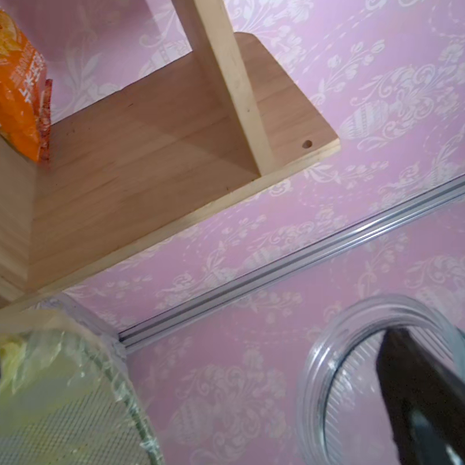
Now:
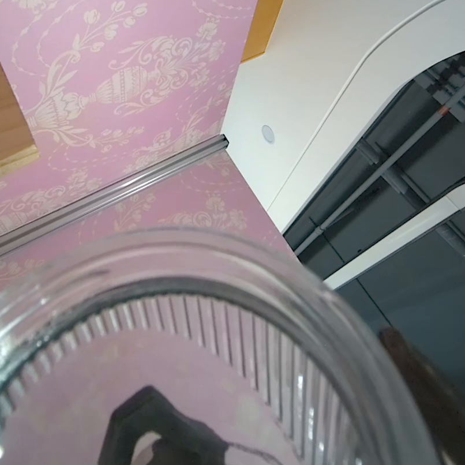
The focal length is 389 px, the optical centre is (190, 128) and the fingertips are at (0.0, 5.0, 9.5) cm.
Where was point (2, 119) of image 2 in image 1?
[312, 124]
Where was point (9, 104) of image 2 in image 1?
[315, 115]
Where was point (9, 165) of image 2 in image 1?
[322, 153]
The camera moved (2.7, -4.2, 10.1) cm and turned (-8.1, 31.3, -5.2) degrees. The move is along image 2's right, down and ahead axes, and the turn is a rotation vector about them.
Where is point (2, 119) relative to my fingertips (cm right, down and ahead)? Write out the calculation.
Same point in image 1: (312, 124)
Lens distortion: small
Corrected for the turn = (312, 124) rotated by (8.1, -31.3, 5.2) degrees = (96, 69)
Parallax in x = 96 − 2 = 94 px
Pixels from centre = 96 − 190 = -94 px
Depth = (focal length × move right − pixels from centre × move ahead) ÷ parallax = (389 × 2.7 − (-94) × 10.1) ÷ 94 = (1050.3 − (-949.4)) ÷ 94 = 1999.7 ÷ 94 = 21.3 cm
Right of the camera = (x − centre x) × depth ÷ focal length = (2 − 190) × 21.3 ÷ 389 = -10.3 cm
Down from the camera = (y − centre y) × depth ÷ focal length = (119 − 128) × 21.3 ÷ 389 = -0.5 cm
From the fingertips = (right, down, depth) − fingertips = (-10.3, -0.5, 21.3) − (0.0, 5.0, 9.5) = (-10.3, -5.5, 11.8) cm
Between the fingers? no
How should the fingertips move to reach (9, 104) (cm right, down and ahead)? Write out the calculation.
Same point in image 1: (315, 115)
Lens distortion: small
Corrected for the turn = (315, 115) rotated by (8.1, -31.3, 5.2) degrees = (100, 60)
Parallax in x = 100 − 9 = 91 px
Pixels from centre = 100 − 190 = -90 px
Depth = (focal length × move right − pixels from centre × move ahead) ÷ parallax = (389 × 2.7 − (-90) × 10.1) ÷ 91 = (1050.3 − (-909)) ÷ 91 = 1959.3 ÷ 91 = 21.5 cm
Right of the camera = (x − centre x) × depth ÷ focal length = (9 − 190) × 21.5 ÷ 389 = -10.0 cm
Down from the camera = (y − centre y) × depth ÷ focal length = (104 − 128) × 21.5 ÷ 389 = -1.3 cm
From the fingertips = (right, down, depth) − fingertips = (-10.0, -1.3, 21.5) − (0.0, 5.0, 9.5) = (-10.0, -6.3, 12.0) cm
Between the fingers? no
